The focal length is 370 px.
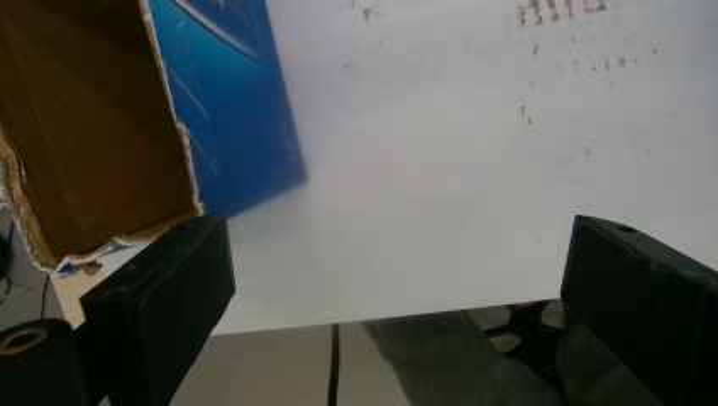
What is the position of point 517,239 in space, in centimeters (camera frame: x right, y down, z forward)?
(13.3, 3.0, 31.0)

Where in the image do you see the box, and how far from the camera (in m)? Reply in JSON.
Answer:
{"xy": [92, 127], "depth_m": 0.222}

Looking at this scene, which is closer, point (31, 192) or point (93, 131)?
point (31, 192)

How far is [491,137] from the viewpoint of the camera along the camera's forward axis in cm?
29.6

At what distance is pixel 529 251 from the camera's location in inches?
12.23

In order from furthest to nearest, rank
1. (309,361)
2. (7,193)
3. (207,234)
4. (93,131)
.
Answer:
(309,361)
(93,131)
(7,193)
(207,234)

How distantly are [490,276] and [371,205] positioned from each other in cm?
12.0

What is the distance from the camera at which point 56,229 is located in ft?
0.618

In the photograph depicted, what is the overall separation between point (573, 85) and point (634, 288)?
0.258 meters

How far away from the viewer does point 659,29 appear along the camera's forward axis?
266mm

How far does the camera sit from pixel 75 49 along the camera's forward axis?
220 millimetres

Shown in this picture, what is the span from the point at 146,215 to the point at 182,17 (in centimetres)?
14.3

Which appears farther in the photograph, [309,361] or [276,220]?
[309,361]

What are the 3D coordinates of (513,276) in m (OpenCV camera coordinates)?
(0.133, 0.063, 0.317)

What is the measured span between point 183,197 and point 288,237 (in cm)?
9.4

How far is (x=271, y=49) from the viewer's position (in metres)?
0.287

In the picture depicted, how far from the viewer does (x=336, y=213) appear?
32.5 centimetres

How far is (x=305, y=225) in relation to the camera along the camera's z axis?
331 mm
